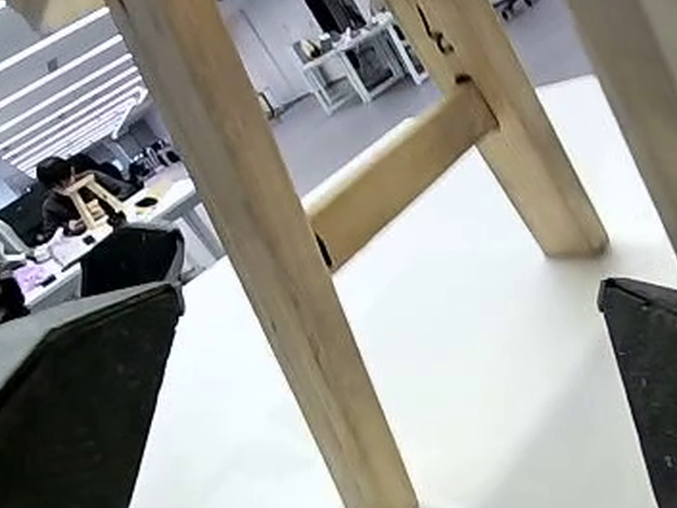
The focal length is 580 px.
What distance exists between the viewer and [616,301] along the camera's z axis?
3.75 inches

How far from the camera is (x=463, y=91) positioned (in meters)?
0.288

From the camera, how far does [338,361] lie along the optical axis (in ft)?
0.702

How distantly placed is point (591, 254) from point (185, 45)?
24.2 cm

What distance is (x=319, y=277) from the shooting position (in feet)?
0.687

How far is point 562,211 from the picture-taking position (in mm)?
313

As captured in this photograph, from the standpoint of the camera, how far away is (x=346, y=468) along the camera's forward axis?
0.741 ft

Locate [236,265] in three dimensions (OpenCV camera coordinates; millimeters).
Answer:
(-36, 4, 210)

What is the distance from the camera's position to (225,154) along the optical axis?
185 millimetres

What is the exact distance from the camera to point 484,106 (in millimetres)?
294

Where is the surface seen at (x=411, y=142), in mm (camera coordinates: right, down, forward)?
(33, -51, 264)

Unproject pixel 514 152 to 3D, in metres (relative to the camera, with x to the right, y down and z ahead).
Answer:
(0.094, -0.054, 0.305)

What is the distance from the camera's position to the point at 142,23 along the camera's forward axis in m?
0.184
